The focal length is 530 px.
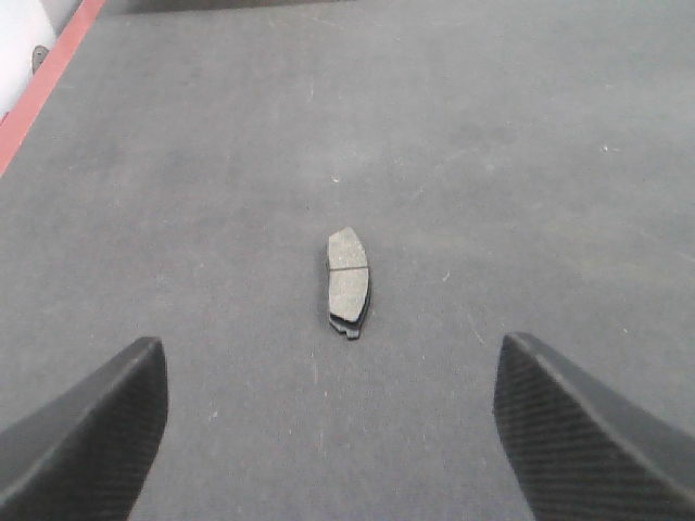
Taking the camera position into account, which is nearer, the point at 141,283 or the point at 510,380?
the point at 510,380

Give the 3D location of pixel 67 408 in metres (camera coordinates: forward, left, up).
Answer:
(0.086, 0.042, -0.027)

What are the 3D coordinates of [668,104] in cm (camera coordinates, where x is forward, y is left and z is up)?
(59.3, -36.7, 14.4)

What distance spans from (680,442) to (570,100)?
604 millimetres

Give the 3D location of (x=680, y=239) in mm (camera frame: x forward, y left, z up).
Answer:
(459, -294, -3)

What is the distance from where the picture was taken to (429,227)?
490 mm

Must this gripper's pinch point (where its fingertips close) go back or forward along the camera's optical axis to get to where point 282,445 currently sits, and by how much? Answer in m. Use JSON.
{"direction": "forward", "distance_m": 0.240}

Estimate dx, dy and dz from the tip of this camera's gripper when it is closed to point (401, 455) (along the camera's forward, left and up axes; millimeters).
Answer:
(232, -43, -114)

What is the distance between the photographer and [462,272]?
0.450 m

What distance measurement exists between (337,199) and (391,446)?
247mm

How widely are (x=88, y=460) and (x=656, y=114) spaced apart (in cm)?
65.1

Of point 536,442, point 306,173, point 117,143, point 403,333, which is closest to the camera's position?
point 536,442

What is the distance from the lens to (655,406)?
1.186ft

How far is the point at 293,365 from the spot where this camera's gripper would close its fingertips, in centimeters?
29.1

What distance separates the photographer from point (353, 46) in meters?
0.742

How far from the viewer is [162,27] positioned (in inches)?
32.67

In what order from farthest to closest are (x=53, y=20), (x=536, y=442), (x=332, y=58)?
(x=53, y=20) > (x=332, y=58) > (x=536, y=442)

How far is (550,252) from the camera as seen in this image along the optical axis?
18.08 inches

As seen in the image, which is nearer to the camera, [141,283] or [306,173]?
[141,283]

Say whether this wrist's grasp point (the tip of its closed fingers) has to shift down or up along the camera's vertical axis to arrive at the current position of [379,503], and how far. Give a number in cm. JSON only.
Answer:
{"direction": "down", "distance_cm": 13.5}

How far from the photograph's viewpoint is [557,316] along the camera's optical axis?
1.361 ft

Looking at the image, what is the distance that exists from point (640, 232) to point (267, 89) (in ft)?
1.467

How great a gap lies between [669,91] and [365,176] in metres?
0.367

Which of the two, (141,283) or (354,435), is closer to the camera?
(354,435)

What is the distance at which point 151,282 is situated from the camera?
466mm

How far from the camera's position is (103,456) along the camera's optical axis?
0.089 m

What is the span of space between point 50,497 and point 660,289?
0.460 meters
